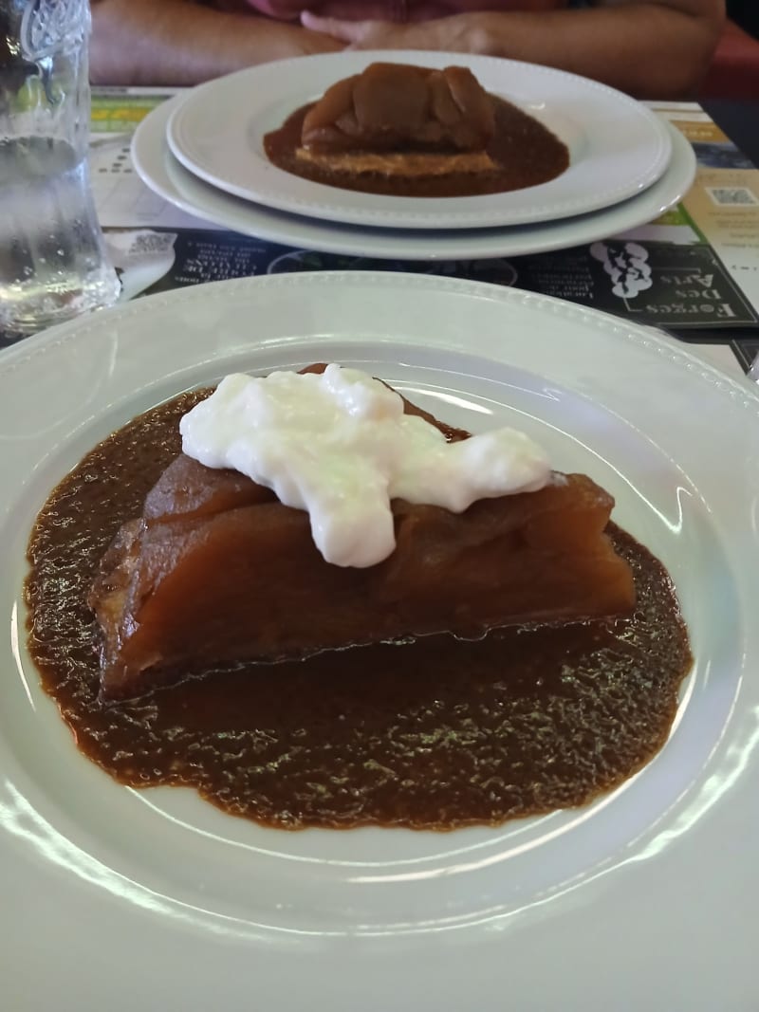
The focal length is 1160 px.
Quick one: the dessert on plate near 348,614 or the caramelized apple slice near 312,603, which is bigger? the dessert on plate
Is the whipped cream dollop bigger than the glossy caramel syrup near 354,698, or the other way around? the glossy caramel syrup
